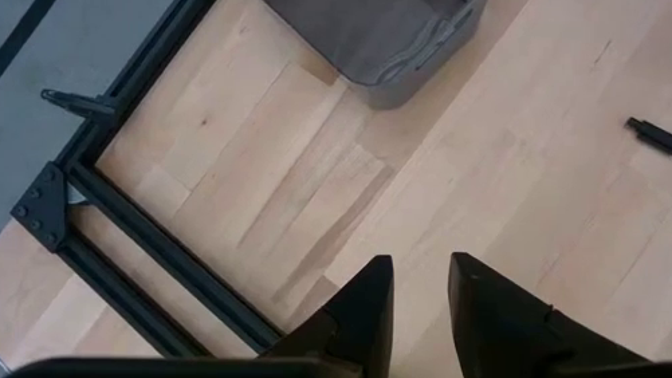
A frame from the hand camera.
Input: I'd like the distance from the camera to the point at (266, 319). Measure in cm. Roughly is fine. Just the number.
Output: 36
Input: How far is the point at (294, 141) to the point at (246, 170) (cm)? Roughly is fine. Just the number.
Output: 5
Input: the depth at the point at (246, 170) (cm)? Roughly is fine. Just the number.
Output: 39
Input: For this image, determine the depth of the point at (294, 141). Measure in cm. Roughly is fine. Just the number.
Output: 38
Input: How far away from the viewer does the point at (258, 58) sit (cm)? Roughly is fine. Just the number.
Output: 40
Input: Say the depth of the point at (221, 174). Measure in cm. Roughly is fine. Just the number.
Output: 39
Input: Is the point at (215, 136) less than 60 cm away from where the picture was taken? Yes or no?
Output: Yes
